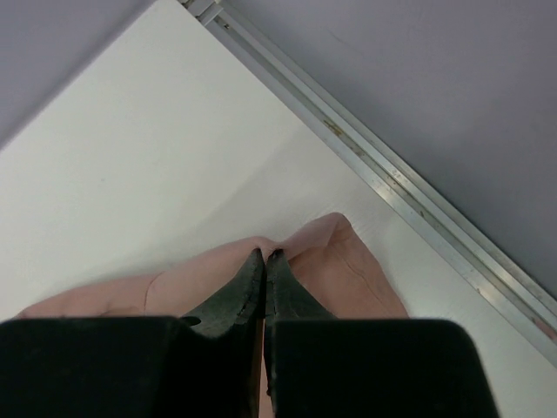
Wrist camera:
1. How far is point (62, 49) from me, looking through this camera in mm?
407 mm
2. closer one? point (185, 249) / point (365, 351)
Point (365, 351)
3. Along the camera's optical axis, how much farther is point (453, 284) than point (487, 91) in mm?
118 mm
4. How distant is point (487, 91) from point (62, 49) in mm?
453 mm
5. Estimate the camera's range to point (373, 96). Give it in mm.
334 mm
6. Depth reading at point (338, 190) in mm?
362 mm
